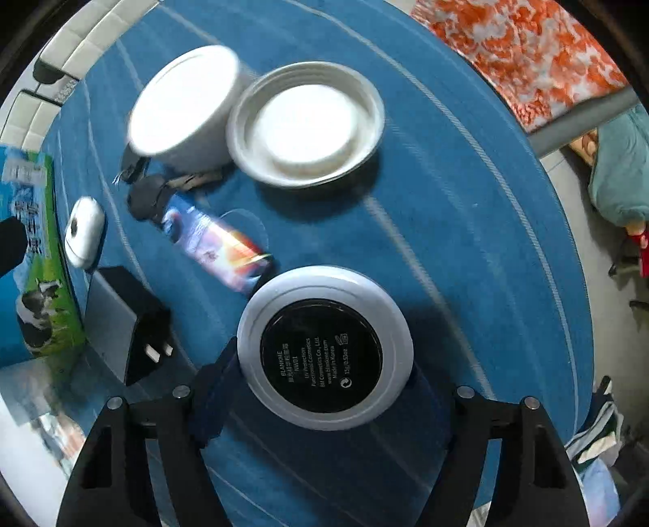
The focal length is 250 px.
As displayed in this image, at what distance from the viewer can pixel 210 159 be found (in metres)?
0.11

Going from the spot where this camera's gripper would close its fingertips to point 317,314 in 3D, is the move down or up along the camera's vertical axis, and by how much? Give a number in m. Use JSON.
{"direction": "up", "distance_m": 0.023}

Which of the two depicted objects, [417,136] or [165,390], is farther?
[165,390]

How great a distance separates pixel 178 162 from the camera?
10.3cm

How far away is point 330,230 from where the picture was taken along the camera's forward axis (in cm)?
12.1

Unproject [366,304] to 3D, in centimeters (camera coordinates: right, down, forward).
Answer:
(1.5, 1.0, 8.5)

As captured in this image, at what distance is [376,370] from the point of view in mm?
85

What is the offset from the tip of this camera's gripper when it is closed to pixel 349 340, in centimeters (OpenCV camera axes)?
(0.8, -1.3, -4.3)

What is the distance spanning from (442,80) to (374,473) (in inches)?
10.23

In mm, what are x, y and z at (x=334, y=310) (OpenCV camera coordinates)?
(4, 12, 86)

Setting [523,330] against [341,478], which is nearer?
[523,330]

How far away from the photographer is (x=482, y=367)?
0.12 metres

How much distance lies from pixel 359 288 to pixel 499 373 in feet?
0.38

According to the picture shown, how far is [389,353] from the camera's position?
0.09 metres

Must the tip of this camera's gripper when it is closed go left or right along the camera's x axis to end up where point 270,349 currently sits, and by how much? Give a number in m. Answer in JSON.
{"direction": "left", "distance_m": 0.021}

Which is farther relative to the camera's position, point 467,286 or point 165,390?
point 165,390

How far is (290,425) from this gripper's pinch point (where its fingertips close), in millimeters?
61

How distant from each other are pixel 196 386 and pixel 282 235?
0.08 m

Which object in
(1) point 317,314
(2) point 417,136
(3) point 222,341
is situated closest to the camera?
(1) point 317,314

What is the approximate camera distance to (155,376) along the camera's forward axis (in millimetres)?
144

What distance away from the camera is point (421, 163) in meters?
0.11

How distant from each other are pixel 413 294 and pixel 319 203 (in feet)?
0.21

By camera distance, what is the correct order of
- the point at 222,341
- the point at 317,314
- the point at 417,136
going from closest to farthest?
the point at 317,314, the point at 417,136, the point at 222,341

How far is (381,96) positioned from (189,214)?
0.12 meters

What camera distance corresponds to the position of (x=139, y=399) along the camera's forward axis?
0.491 feet

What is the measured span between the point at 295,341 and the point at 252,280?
0.05 m

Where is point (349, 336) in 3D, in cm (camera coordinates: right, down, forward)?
(0.9, 2.2, 8.6)
